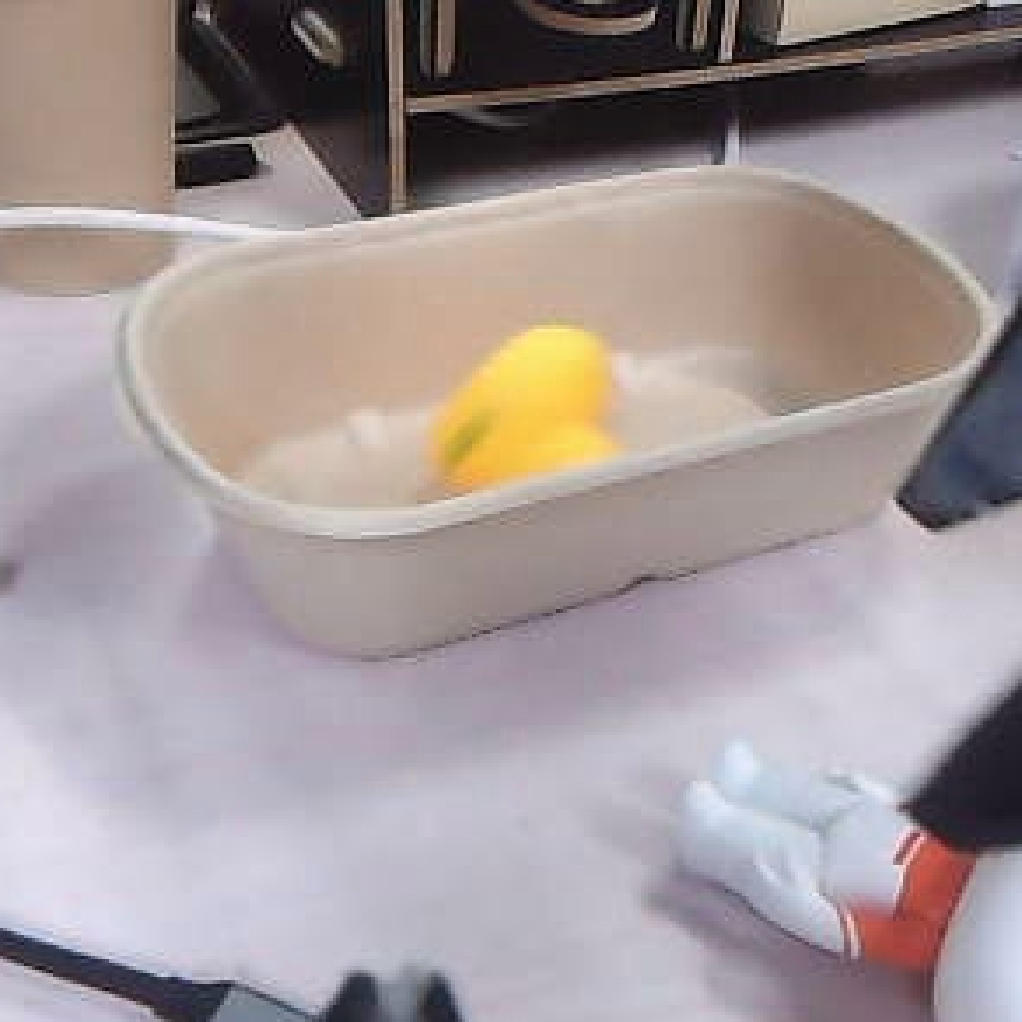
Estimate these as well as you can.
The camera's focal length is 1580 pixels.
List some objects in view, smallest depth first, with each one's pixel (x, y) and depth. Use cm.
yellow rubber duck: [540, 400]; 34.2 cm
beige plastic container: [785, 348]; 41.3 cm

